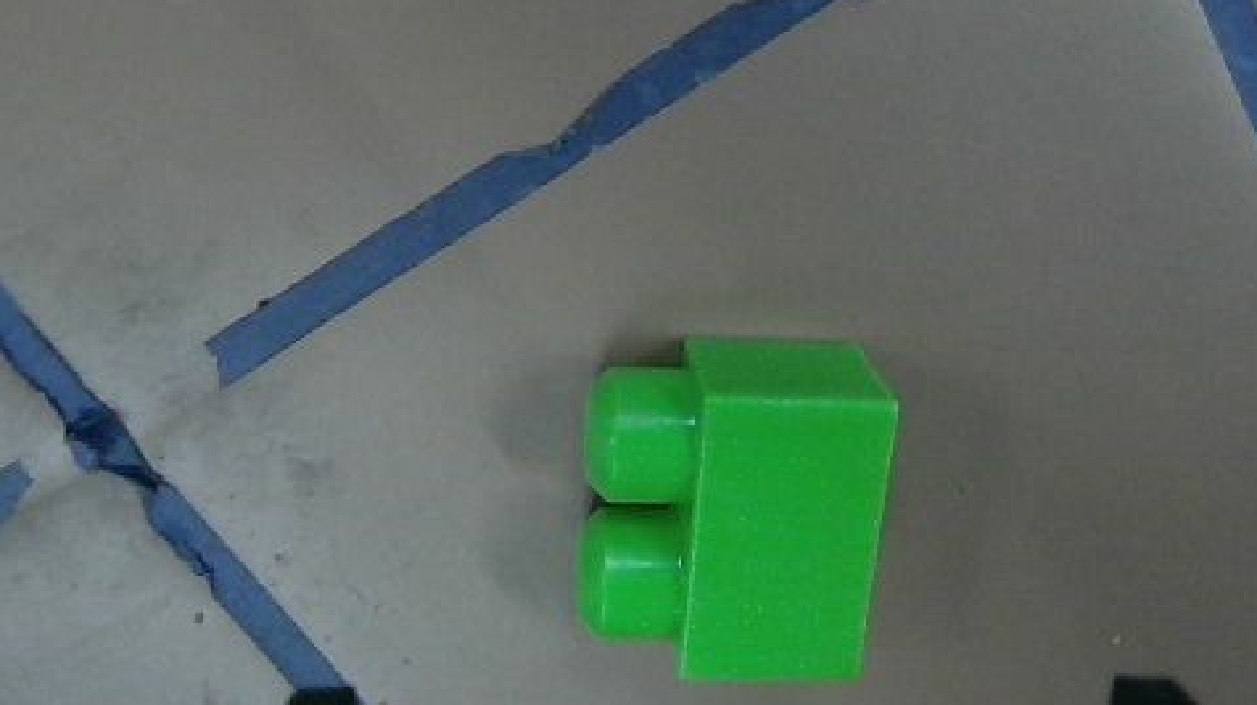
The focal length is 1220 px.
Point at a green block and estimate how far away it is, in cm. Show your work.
Position in the image: (740, 463)
Edges: (727, 677), (746, 342)
Size in pixels = √((746 - 727)² + (677 - 342)²) = 336 px
Physical size ≈ 6.7 cm
Distance from the camera = focal length × physical size / size in pixels = 1220 × 6.7 / 336 = 24.3 cm
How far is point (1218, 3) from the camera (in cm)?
24.5
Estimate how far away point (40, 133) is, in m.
0.230
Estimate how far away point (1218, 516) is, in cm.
28.4
